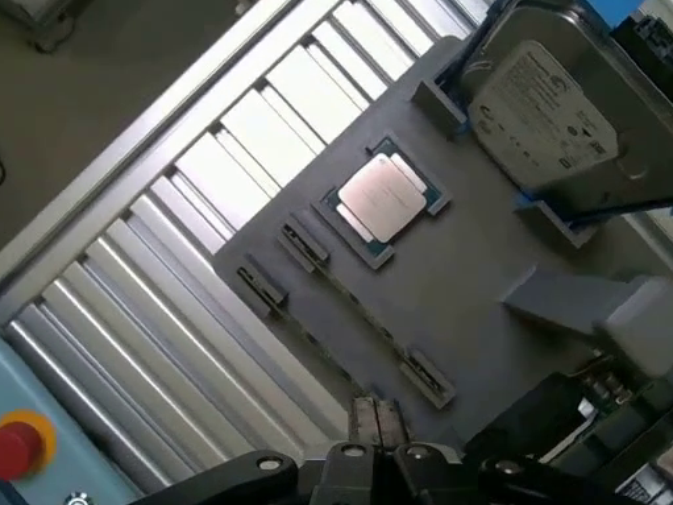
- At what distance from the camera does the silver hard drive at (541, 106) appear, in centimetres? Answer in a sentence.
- The silver hard drive at (541, 106) sits 22.9 cm from the camera.
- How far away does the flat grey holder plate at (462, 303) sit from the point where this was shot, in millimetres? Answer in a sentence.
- In camera coordinates, the flat grey holder plate at (462, 303) has a depth of 322 mm.
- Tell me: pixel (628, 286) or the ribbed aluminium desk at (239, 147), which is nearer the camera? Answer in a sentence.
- Out of pixel (628, 286) and the ribbed aluminium desk at (239, 147), closest to the camera is pixel (628, 286).
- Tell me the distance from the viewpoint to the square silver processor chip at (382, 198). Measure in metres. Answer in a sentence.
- The distance between the lens and the square silver processor chip at (382, 198) is 0.308 m.
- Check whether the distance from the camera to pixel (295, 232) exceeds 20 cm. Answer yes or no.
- yes
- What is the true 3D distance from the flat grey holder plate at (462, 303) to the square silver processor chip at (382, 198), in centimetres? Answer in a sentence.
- Taking depth into account, the flat grey holder plate at (462, 303) and the square silver processor chip at (382, 198) are 8.3 cm apart.
